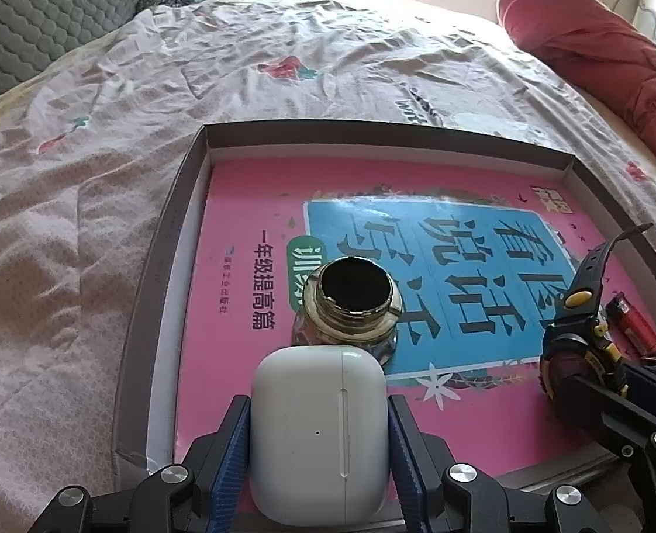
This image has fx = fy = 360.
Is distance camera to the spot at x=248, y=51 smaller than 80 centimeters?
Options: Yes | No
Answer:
Yes
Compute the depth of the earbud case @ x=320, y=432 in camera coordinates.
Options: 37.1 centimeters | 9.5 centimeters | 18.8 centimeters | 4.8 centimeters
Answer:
9.5 centimeters
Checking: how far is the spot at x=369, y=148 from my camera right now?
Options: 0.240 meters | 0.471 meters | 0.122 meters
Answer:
0.240 meters
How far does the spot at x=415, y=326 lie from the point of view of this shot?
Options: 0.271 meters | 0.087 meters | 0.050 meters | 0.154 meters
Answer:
0.154 meters
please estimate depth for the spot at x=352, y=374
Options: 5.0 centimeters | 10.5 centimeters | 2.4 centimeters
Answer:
10.5 centimeters
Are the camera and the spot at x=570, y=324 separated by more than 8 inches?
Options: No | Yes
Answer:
No
